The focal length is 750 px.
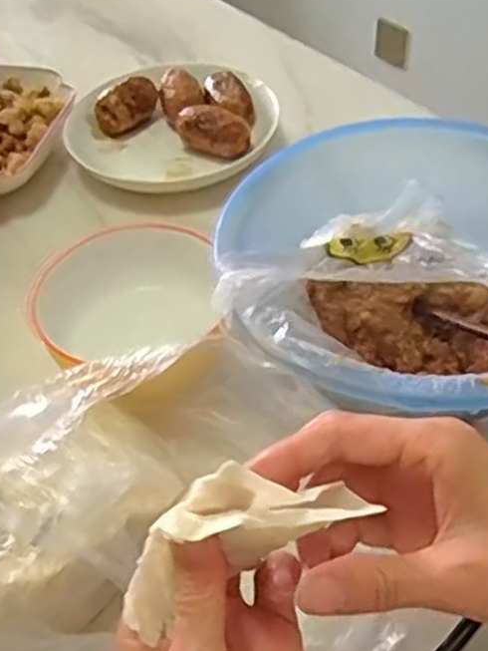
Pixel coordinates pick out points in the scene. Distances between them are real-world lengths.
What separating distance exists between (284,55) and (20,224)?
327 mm

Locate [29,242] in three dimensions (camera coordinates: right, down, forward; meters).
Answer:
(-0.168, -0.064, 0.597)

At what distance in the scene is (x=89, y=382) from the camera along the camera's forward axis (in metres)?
0.399

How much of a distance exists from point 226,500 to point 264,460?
0.030 m

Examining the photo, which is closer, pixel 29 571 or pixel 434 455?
pixel 434 455

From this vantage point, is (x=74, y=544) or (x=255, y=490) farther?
(x=74, y=544)

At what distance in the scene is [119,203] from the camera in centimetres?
61.9

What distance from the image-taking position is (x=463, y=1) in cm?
153.9

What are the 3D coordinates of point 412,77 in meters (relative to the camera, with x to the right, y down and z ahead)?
(0.367, -0.536, 1.686)

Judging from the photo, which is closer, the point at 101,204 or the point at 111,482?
the point at 111,482

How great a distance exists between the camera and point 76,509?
13.74 inches

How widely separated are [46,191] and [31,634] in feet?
1.315

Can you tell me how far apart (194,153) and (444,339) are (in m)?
0.287

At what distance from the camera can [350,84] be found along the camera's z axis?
0.719 m

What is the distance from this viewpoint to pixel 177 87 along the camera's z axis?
66.7 cm

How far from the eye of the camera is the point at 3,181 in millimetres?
605

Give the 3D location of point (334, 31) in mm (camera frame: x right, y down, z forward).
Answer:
(204, -659, 1758)

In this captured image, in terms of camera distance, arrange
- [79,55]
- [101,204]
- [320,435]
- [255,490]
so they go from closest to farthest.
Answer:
[255,490] → [320,435] → [101,204] → [79,55]

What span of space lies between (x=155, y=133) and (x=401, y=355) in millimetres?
330

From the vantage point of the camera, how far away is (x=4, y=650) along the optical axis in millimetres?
308

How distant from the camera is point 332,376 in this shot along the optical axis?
38.2cm

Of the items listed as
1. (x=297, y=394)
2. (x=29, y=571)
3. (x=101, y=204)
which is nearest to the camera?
(x=29, y=571)

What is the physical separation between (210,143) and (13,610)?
415 millimetres
